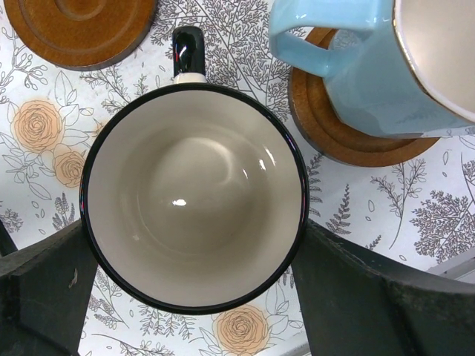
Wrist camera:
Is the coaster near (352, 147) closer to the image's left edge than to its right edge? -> no
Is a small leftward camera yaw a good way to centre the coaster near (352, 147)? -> no
